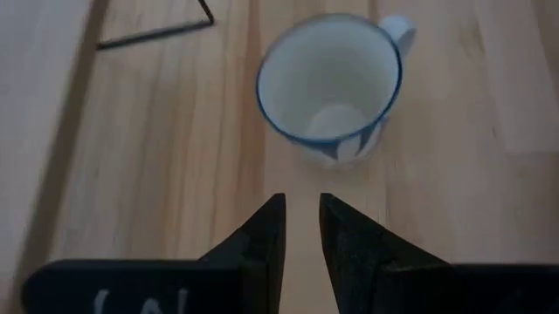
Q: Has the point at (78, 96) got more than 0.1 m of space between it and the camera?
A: Yes.
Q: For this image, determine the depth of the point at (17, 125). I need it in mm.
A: 164 mm.
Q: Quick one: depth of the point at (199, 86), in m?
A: 0.324 m.
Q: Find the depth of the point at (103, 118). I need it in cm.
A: 35.1 cm.
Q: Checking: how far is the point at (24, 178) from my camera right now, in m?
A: 0.150 m.
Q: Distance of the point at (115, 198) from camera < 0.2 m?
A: No.
